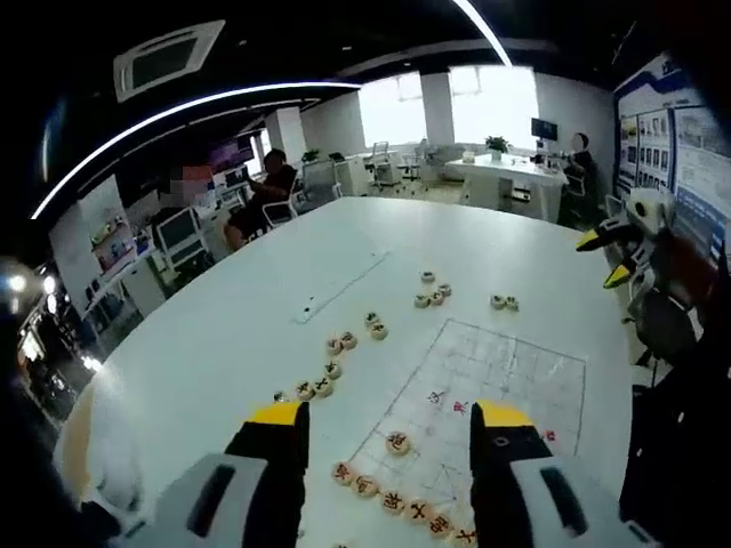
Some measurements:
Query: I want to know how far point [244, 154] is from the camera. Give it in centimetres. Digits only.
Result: 214.7
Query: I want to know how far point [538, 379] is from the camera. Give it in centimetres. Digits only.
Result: 26.6
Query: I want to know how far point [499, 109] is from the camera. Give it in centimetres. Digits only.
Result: 288.1
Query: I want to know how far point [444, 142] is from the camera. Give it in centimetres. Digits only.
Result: 387.5
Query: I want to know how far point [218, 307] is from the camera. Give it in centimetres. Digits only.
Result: 50.9
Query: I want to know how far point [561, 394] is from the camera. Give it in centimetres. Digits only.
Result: 23.8
